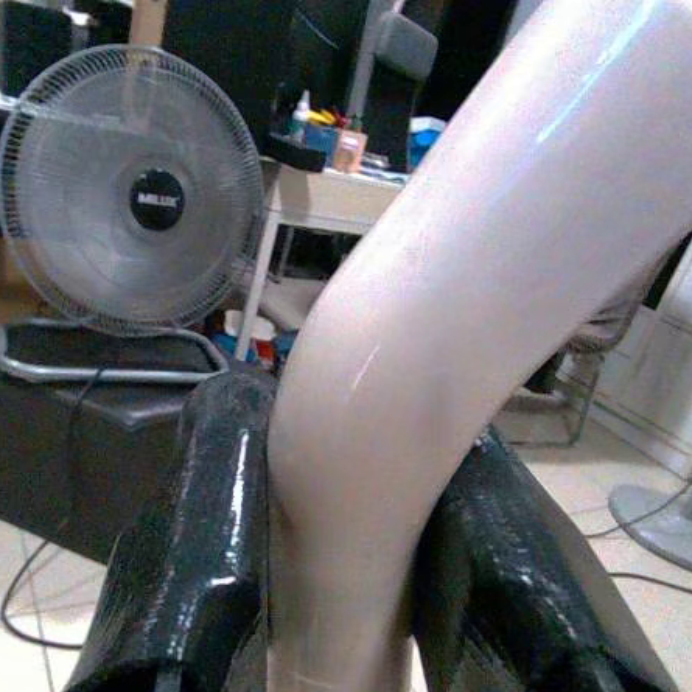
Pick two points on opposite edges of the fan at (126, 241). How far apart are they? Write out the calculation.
Real size: about 48.9 cm
Edge pixels: (124, 380), (131, 47)
Size in pixels = sqrt((131 - 124)^2 + (380 - 47)^2) = 333 px
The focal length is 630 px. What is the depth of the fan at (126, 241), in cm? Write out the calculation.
Depth = focal length * real size / size in pixels = 630 * 48.9 / 333 = 92.5 cm
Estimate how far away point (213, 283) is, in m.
1.046
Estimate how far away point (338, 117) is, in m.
1.318
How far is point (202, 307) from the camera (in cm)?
107.1
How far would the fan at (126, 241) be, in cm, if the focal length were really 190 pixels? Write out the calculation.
Depth = focal length * real size / size in pixels = 190 * 48.9 / 333 = 27.9 cm
